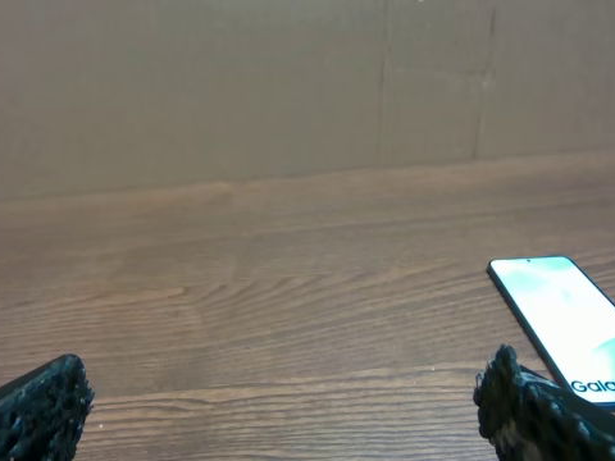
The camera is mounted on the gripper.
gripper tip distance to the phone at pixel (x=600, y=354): 296 mm
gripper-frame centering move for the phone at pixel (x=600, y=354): right: 217 mm / down: 132 mm
